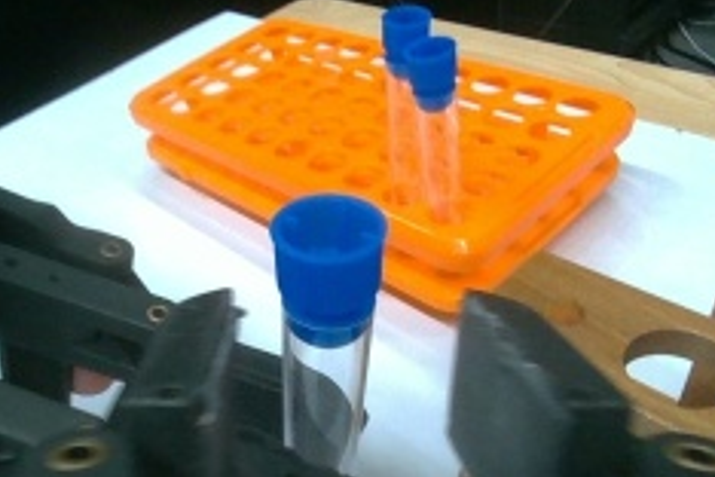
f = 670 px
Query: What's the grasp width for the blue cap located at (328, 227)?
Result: Around 1.6 centimeters.
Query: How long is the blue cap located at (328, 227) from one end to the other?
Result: Around 2.4 centimeters.
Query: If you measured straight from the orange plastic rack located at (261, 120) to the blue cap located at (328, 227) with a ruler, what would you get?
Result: Around 24.8 centimeters.
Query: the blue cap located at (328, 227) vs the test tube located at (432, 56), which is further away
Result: The test tube.
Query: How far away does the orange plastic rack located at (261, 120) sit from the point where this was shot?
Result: Around 33.8 centimeters.
